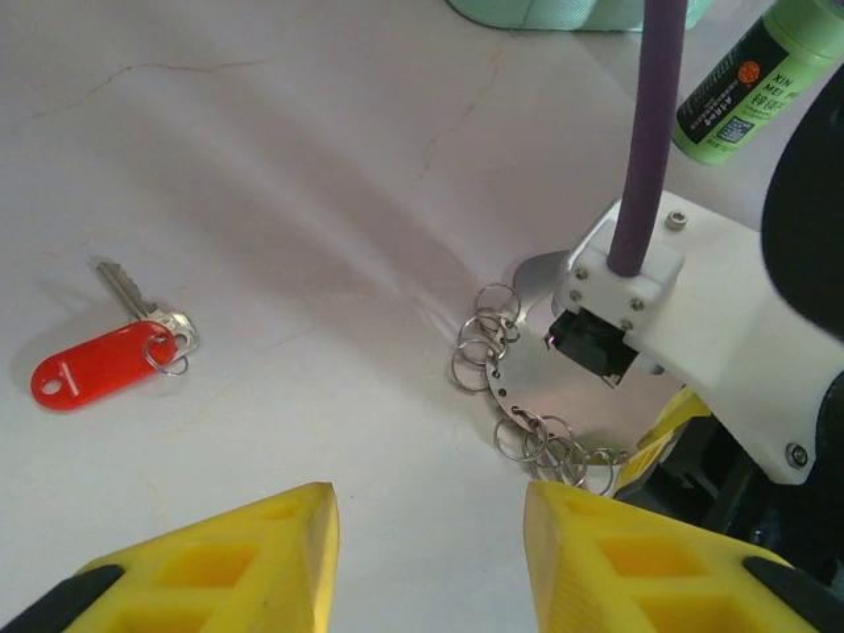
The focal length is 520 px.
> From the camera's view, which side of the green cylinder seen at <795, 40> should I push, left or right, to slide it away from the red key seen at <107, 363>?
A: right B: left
B: left
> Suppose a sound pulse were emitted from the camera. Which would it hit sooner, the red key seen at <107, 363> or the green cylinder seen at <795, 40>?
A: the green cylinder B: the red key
B: the red key
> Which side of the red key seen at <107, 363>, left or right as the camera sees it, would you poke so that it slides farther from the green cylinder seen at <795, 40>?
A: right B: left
A: right
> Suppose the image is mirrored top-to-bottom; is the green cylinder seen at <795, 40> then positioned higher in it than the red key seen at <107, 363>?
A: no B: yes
A: no
